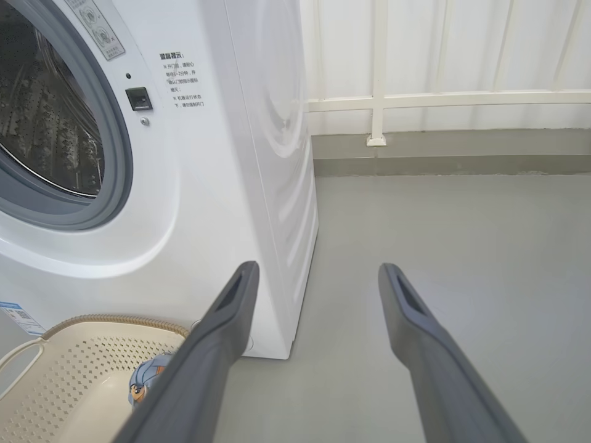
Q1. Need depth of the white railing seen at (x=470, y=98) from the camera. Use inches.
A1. 38.3

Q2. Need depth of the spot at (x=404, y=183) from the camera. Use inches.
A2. 39.9

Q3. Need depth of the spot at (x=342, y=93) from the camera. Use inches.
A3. 42.4

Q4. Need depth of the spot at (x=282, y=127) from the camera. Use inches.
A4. 17.7

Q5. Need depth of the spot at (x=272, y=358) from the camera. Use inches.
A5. 20.8

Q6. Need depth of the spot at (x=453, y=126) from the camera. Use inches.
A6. 45.0

